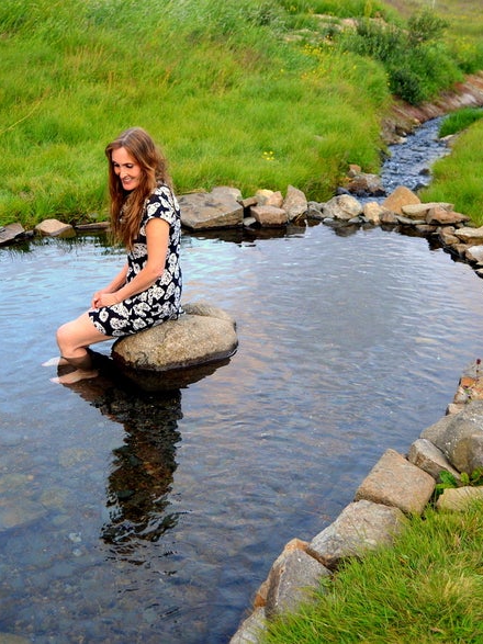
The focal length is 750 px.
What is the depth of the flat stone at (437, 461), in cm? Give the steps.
Edges: (411, 444), (460, 482)
Real span ≈ 38.5 cm
Span in pixels = √((460 − 411)² + (482 − 444)²) = 62 px
Depth = focal length × real span / span in pixels = 750 × 38.5 / 62 = 465.7 cm
